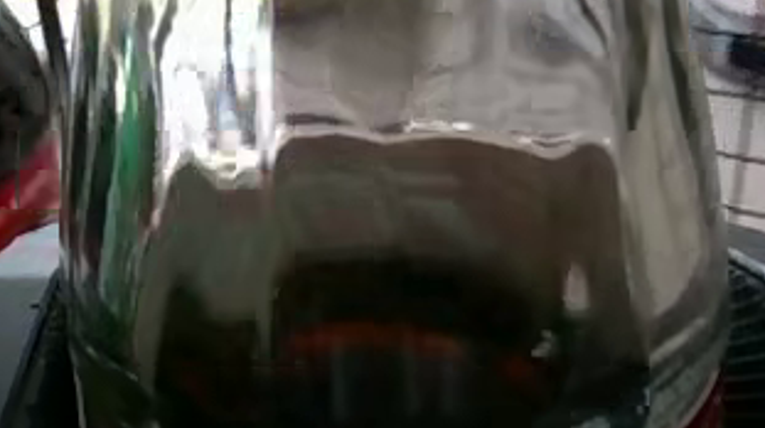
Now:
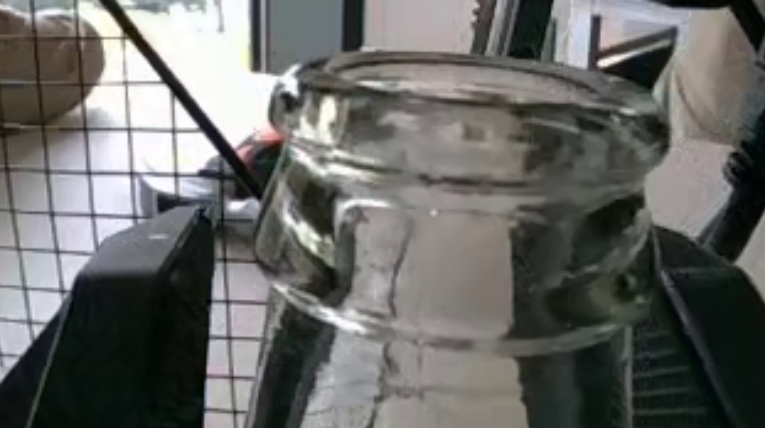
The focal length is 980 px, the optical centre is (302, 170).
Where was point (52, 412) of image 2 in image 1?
on the gripper
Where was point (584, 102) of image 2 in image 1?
moved
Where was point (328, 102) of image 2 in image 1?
moved
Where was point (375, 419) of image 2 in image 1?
moved
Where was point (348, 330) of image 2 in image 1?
moved
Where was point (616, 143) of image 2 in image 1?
moved
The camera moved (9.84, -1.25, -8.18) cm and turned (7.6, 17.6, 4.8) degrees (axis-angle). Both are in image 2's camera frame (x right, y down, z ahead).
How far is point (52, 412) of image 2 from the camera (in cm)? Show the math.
Match in image 1: it moves with the camera, so can't triangulate
Depth ≈ 6.9 cm
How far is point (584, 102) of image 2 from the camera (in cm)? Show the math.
Match in image 1: it moved, so can't triangulate
Depth ≈ 7.2 cm
